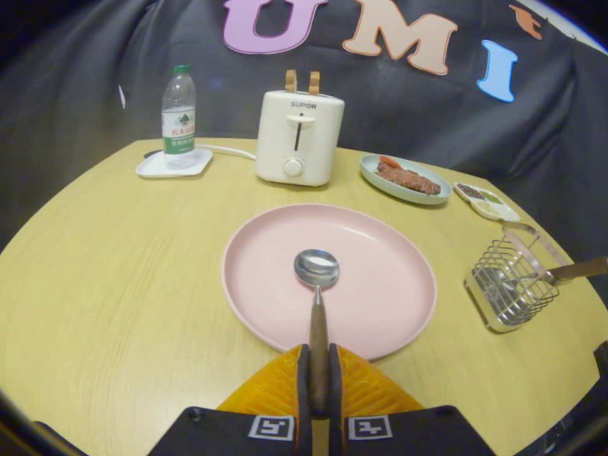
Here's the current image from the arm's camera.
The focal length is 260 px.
Depth of the pink plate seen at column 264, row 257 from the viewer in meters? -> ~0.269 m
The spot at column 297, row 418 — depth in meters? -> ~0.067 m
Which object has the greater depth, the spot at column 481, row 175 or the spot at column 538, row 233? -> the spot at column 481, row 175
Tell me how far into the scene the spot at column 518, row 229 sits, measured from the camera. (in meters) -> ~0.236 m
Please tell me the depth of the spot at column 120, row 210 as seen from the camera. (in meters) -> ~0.318 m
What depth would a depth sensor at the camera report for the spot at column 355, row 303 in meters? -> ~0.233 m
What's the depth to the spot at column 253, row 309 in meters? -> ~0.209 m
What's the distance between the spot at column 120, row 210 and the pink plate seen at column 264, row 257 in meters? -> ~0.254 m
